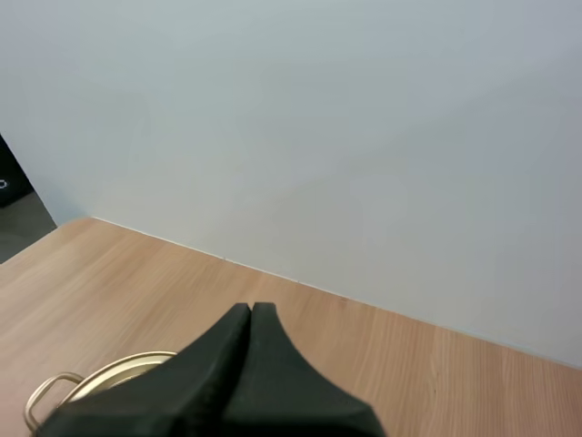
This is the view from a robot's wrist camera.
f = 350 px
In camera coordinates, the surface at column 408, row 359 has a depth of 0.441 metres.
The surface at column 104, row 52 is at a depth of 0.429 metres.
Measured in 3D, the distance from the surface at column 303, row 58 to the surface at column 513, row 258 is 0.301 metres.
The direct distance between the surface at column 48, row 19 and the surface at column 376, row 350 works out to 0.585 metres.
